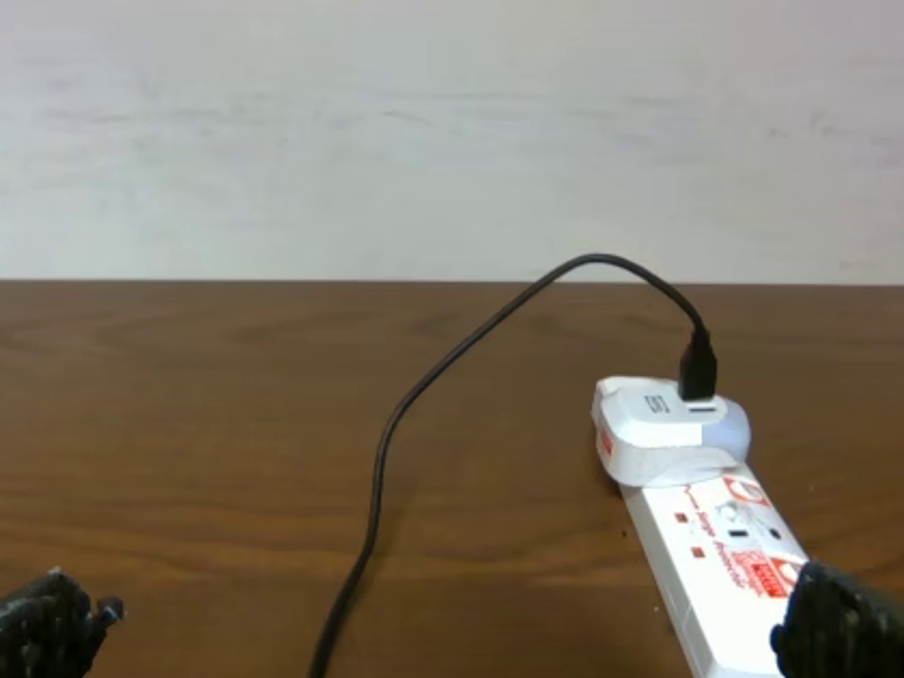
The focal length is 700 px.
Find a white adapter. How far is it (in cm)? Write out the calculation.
Location: (724, 556)
Endpoints: (649, 562), (774, 509)
Size in pixels = √((774 − 649)² + (562 − 509)²) = 136 px
True size ≈ 6.2 cm
Depth = focal length × true size ÷ size in pixels = 700 × 6.2 ÷ 136 = 31.9 cm
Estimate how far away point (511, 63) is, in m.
0.534
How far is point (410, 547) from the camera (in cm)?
34.3
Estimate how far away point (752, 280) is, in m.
0.623
